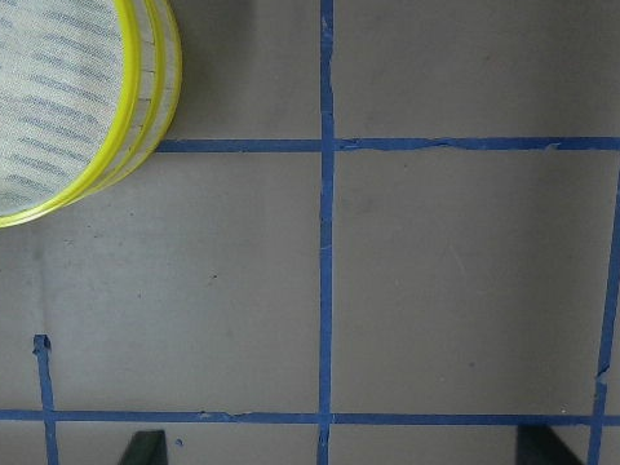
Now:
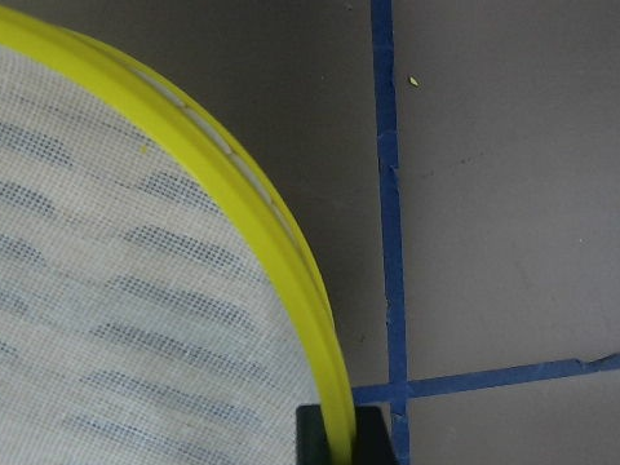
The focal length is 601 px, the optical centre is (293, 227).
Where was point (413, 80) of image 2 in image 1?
out of view
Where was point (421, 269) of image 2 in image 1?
out of view
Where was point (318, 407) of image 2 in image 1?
moved
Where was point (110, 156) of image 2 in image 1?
out of view
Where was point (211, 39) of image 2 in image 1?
out of view
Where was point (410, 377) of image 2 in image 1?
out of view
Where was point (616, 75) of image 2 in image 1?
out of view
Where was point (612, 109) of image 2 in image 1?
out of view
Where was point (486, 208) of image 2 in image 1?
out of view
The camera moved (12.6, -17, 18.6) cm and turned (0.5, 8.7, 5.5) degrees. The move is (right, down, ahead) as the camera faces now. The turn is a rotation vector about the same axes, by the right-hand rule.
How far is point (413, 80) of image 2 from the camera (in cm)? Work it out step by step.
In image 1: out of view, so can't triangulate
Estimated depth ~ 28.9 cm
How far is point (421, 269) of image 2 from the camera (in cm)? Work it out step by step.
In image 1: out of view, so can't triangulate
Estimated depth ~ 30.9 cm
